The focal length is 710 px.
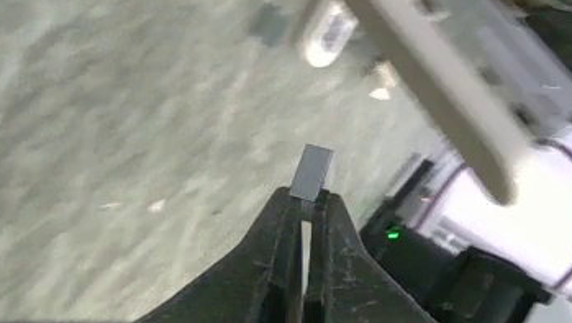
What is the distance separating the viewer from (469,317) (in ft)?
1.756

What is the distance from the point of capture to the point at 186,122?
249 millimetres

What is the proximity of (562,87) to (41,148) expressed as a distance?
0.137m

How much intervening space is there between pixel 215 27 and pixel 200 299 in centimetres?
15.6

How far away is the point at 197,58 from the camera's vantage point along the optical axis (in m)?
0.234

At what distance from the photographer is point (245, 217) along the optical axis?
0.340 meters

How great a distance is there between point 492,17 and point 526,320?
1.272ft

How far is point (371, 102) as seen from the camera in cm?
42.4

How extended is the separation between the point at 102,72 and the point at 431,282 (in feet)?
1.374

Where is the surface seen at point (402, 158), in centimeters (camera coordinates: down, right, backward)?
(-0.3, 9.6, -57.3)

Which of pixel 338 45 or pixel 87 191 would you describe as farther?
pixel 338 45

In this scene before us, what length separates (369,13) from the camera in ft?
0.638

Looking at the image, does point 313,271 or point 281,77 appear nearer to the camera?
point 313,271

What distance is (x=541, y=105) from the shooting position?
17.0 centimetres

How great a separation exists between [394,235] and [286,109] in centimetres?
29.7

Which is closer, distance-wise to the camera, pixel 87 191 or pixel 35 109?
pixel 35 109

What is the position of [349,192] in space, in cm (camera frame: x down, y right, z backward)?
(2.1, 4.5, -48.5)

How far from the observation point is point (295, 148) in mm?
354

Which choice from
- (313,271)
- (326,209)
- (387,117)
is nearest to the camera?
(313,271)

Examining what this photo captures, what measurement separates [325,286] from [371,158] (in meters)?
0.401

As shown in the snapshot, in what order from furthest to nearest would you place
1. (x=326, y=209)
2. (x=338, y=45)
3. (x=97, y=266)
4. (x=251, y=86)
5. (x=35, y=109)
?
1. (x=338, y=45)
2. (x=251, y=86)
3. (x=97, y=266)
4. (x=35, y=109)
5. (x=326, y=209)

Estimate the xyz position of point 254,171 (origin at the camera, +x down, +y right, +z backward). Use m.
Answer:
(0.004, -0.013, -0.322)

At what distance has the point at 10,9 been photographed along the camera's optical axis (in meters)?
0.159
